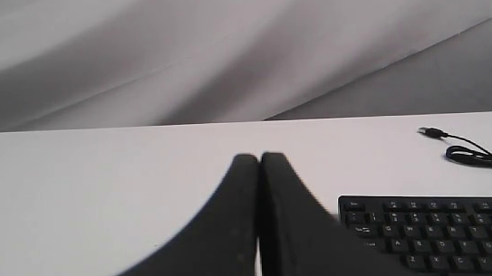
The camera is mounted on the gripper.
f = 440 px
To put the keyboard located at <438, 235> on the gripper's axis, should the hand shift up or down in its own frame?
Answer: down
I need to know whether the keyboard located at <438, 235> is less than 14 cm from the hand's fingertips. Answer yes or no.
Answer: no
